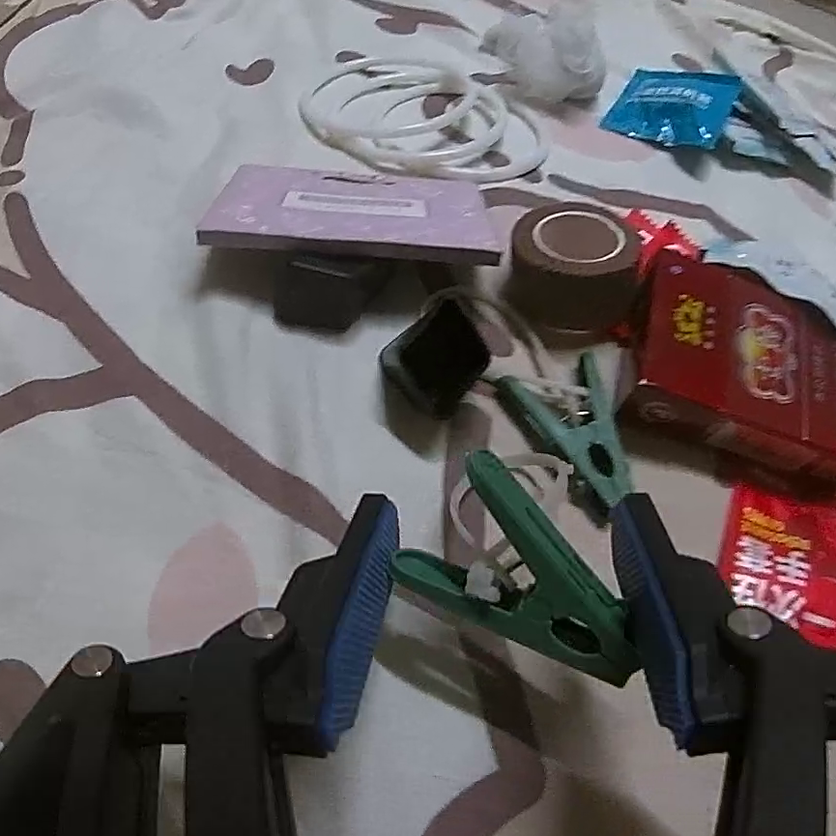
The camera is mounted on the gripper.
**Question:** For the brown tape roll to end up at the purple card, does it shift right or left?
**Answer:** left

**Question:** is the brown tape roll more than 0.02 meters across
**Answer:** yes

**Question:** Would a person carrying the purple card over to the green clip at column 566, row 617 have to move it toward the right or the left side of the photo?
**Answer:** right

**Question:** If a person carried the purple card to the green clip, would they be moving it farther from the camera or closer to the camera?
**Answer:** closer

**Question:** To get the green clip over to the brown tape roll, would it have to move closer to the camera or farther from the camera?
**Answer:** farther

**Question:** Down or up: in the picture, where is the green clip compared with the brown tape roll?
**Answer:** down

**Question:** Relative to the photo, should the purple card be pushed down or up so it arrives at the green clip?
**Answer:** down

